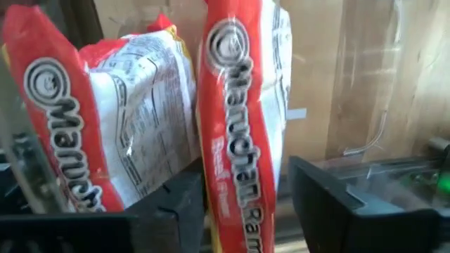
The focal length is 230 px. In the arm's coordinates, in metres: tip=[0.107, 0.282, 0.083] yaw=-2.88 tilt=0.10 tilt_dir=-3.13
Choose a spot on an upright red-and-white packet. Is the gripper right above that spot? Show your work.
Upright red-and-white packet: at (239, 133)
Spot straight below the gripper: (251, 165)
Error right in the image ~ -0.009 m
Error up in the image ~ 0.025 m
Image right, in the arm's axes = (cos(yaw), sin(yaw)) = (cos(-2.88), sin(-2.88)) = (-0.966, -0.259)
Image up, in the arm's axes = (-sin(yaw), cos(yaw)) = (0.259, -0.966)
Move = error right * image right + error up * image up = -0.009 * (-0.966, -0.259) + 0.025 * (0.259, -0.966) = (0.015, -0.022) m
Target = tip + move = (0.107, 0.282) + (0.015, -0.022) = (0.122, 0.260) m
Length of the move = sqrt(0.015**2 + (-0.022)**2) = 0.027 m
Lined up (within 0.02 m)? 0.027 >= 0.02, so no
